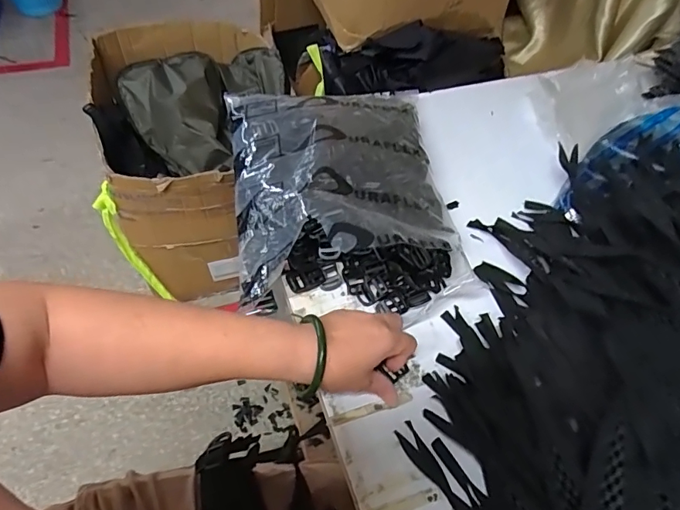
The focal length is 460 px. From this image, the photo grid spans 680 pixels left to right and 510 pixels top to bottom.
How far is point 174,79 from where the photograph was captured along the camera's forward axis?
1.071m

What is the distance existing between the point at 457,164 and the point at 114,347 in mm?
515

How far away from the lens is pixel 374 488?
16.52 inches

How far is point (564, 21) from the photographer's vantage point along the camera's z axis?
1.043m

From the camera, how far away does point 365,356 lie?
1.354ft

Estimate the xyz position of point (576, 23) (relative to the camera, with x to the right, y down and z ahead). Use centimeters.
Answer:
(52.3, -51.1, 102.4)

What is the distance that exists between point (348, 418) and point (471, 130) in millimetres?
483

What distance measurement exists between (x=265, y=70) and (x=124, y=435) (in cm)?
95.0

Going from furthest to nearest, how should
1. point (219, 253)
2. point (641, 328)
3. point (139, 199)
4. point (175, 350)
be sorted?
point (219, 253)
point (139, 199)
point (641, 328)
point (175, 350)

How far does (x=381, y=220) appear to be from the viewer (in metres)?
0.526

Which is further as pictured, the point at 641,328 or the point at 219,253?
the point at 219,253

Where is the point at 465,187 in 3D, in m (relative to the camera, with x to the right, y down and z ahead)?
(0.178, -0.096, 0.656)

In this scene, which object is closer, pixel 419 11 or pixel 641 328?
pixel 641 328

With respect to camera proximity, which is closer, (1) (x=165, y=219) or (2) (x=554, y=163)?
(2) (x=554, y=163)

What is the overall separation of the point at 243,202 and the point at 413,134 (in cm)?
26.2

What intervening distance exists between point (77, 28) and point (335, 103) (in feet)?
6.491

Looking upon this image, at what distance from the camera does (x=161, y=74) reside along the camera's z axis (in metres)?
1.096

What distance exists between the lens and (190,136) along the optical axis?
105.5cm

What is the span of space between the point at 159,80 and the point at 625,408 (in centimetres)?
108.9

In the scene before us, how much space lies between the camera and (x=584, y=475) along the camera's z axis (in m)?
0.354

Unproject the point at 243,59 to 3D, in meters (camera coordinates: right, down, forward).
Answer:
(-0.253, -0.510, 1.212)

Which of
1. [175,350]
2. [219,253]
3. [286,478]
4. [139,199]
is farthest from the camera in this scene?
[219,253]

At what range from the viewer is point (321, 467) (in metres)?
0.519
